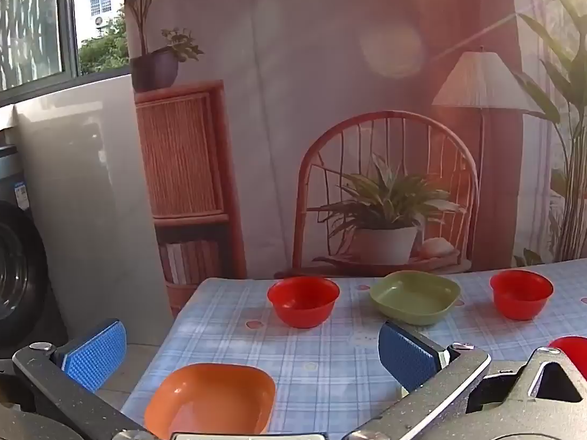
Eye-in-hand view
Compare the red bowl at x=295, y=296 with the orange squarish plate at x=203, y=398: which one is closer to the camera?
orange squarish plate

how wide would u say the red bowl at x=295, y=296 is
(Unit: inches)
3.9

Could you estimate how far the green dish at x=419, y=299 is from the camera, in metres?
0.599

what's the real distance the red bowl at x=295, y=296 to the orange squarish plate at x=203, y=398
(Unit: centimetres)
24.7

